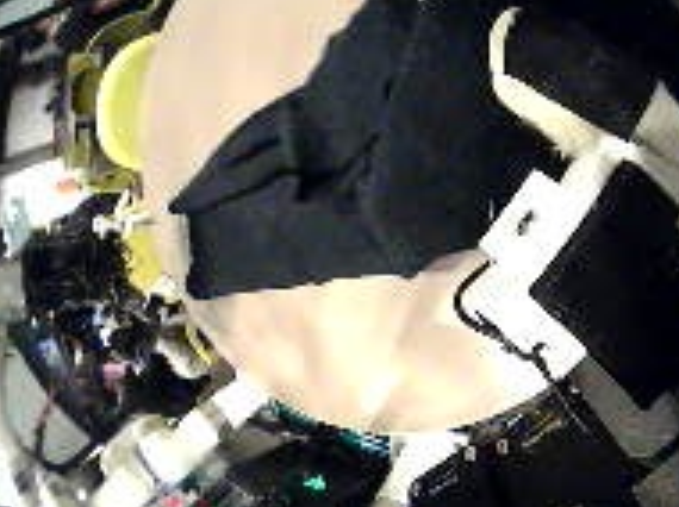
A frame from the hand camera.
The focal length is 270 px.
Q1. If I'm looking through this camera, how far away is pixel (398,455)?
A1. 40.3 cm.

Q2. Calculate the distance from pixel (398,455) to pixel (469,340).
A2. 34.0 cm.

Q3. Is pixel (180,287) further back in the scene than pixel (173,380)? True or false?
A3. False.

